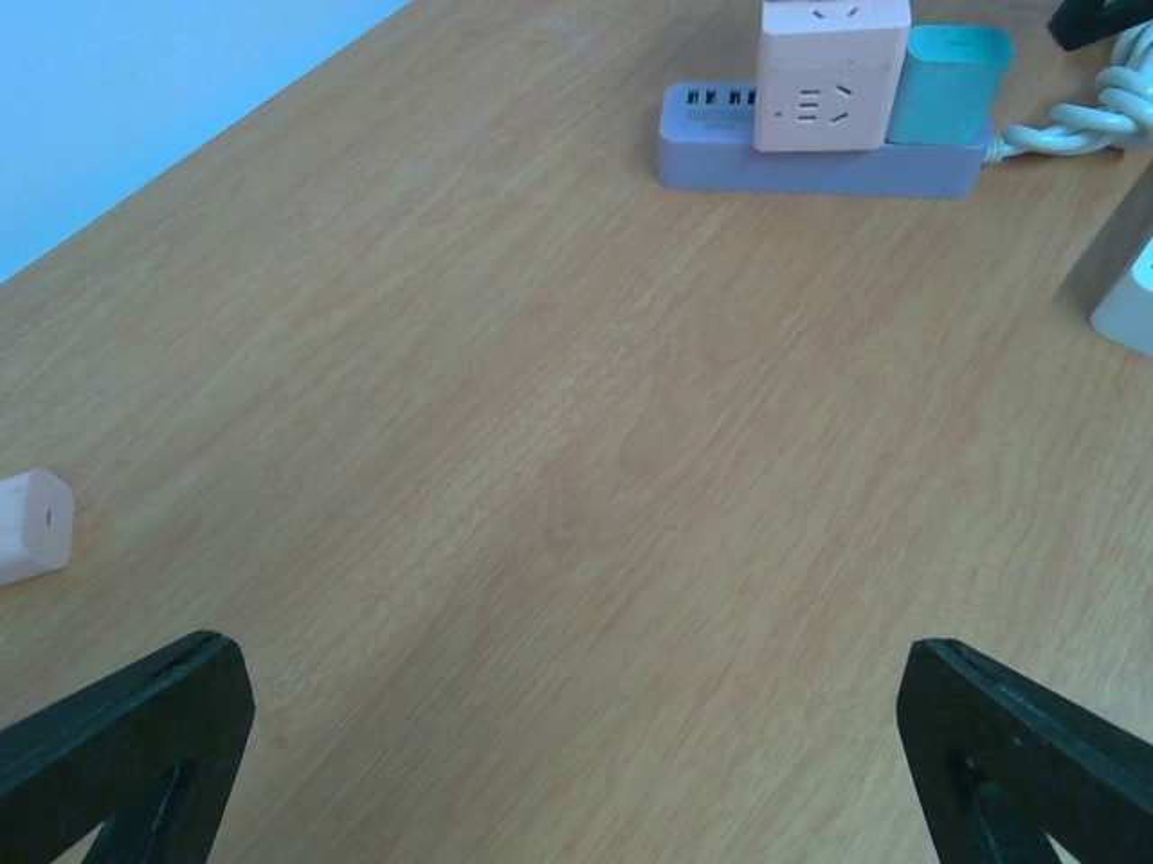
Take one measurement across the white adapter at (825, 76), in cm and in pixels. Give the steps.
Actual size ≈ 6.0 cm
Edges: (757, 76), (899, 76)
Size in the image = 899 - 757 = 142 px
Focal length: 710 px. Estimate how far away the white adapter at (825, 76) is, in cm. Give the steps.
Depth = focal length × actual size / size in the image = 710 × 6.0 / 142 = 30.0 cm
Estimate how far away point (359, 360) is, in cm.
34.0
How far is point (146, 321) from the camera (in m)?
0.37
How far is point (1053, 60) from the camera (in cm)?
39.9
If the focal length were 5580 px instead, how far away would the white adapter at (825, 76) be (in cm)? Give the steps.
Depth = focal length × actual size / size in the image = 5580 × 6.0 / 142 = 235.8 cm
